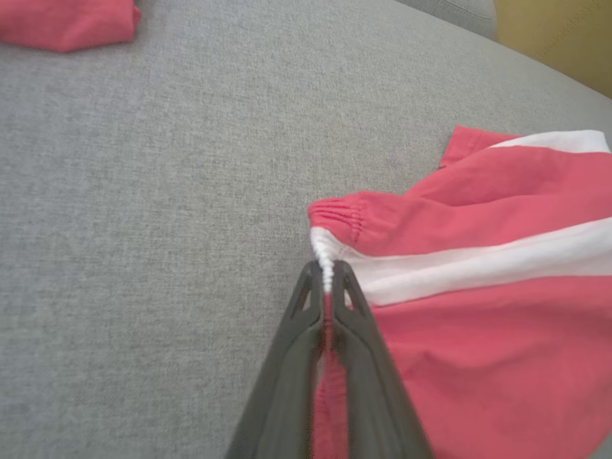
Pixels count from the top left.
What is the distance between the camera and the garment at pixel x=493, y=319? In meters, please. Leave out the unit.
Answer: 0.130
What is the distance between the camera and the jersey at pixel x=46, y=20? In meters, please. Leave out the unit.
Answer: 0.142
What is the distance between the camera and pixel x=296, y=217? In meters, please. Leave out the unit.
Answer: 0.149
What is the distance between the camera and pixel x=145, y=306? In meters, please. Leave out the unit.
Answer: 0.117
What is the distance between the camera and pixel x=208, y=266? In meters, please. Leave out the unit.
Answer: 0.129
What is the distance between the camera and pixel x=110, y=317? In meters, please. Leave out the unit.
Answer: 0.113
